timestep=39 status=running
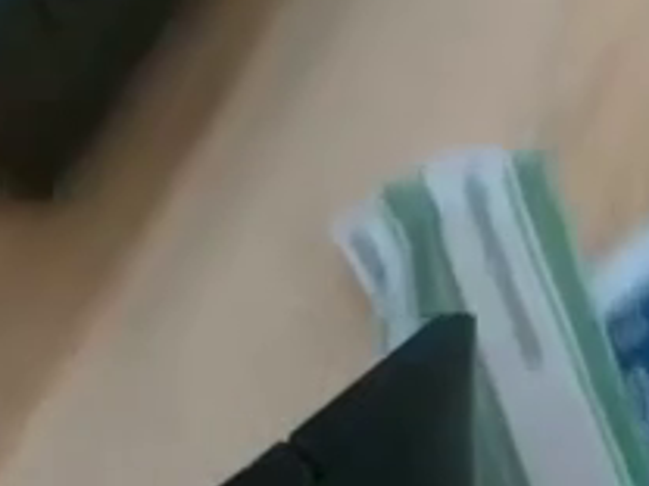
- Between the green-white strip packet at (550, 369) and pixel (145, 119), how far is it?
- 7.6 centimeters
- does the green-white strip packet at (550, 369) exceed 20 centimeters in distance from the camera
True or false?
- False
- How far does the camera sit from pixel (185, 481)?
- 13.7 centimeters
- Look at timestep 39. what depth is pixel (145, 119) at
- 16.7 centimeters
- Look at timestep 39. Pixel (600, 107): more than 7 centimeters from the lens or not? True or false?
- True
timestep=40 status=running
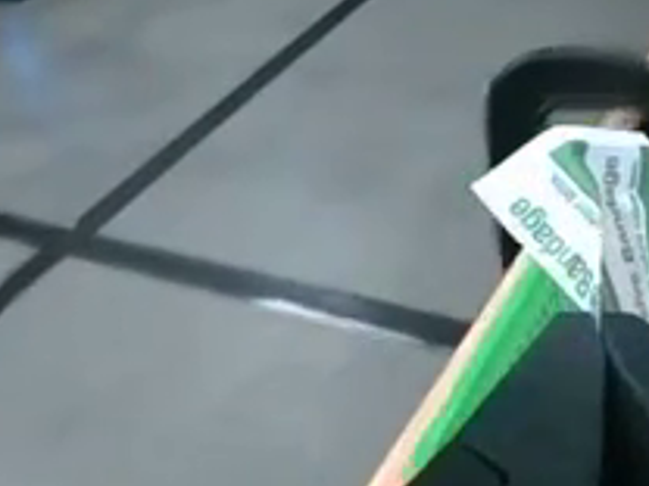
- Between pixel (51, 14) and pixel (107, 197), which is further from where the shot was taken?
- Pixel (51, 14)
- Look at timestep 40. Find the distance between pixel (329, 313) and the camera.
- 174.1 centimeters
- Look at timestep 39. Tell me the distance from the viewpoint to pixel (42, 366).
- 14.8 centimeters
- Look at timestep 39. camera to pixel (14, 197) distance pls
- 15.9 centimeters
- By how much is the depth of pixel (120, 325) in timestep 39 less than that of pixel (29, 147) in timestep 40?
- 229.5 centimeters
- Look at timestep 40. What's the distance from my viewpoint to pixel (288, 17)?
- 275.7 centimeters
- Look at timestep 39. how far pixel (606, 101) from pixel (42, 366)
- 9.3 centimeters
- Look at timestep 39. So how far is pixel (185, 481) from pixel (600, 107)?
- 8.4 centimeters
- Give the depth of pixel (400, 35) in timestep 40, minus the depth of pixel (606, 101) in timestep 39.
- 237.9 centimeters
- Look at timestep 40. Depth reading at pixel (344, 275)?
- 181.1 centimeters
